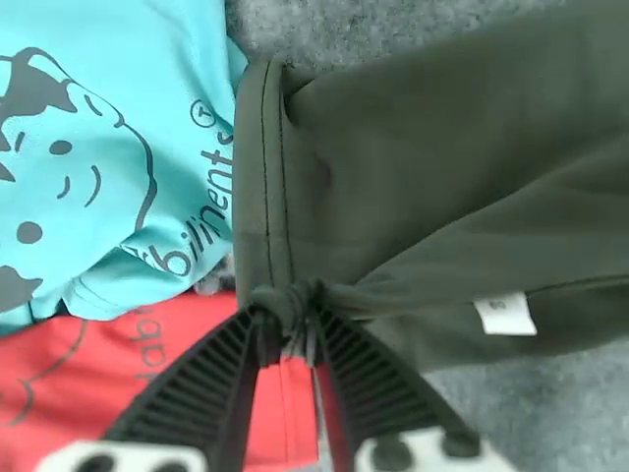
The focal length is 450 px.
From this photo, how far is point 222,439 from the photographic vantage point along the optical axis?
83 mm

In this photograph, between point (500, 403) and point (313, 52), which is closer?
point (313, 52)

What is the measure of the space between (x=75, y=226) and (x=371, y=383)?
6.06 inches

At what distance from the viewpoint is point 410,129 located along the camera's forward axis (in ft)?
0.56

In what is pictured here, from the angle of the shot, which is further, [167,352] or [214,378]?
[167,352]

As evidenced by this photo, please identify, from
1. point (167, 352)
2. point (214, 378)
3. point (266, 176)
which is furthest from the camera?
point (167, 352)

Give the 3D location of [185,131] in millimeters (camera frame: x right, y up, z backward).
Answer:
(-49, 42, -184)

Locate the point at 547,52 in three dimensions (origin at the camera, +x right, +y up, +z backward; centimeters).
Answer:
(8.8, 6.5, -16.2)

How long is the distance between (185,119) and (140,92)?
0.83 inches

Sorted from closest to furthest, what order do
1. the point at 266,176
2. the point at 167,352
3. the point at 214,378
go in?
1. the point at 214,378
2. the point at 266,176
3. the point at 167,352

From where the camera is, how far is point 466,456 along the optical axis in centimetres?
7.4

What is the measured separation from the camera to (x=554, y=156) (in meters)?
0.17

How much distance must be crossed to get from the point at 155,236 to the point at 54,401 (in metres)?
0.12

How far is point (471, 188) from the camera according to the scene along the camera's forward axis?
176mm

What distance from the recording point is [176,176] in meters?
0.19

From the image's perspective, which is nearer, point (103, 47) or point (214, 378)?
point (214, 378)

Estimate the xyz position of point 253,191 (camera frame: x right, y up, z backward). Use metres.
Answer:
(-0.019, 0.015, -0.164)

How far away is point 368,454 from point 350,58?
15.3cm

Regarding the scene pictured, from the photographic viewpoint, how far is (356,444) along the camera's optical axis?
80 mm

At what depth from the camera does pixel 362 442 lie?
0.261ft

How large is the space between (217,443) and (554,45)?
16.9 centimetres

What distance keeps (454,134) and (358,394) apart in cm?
11.5

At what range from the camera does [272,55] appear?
7.20 inches
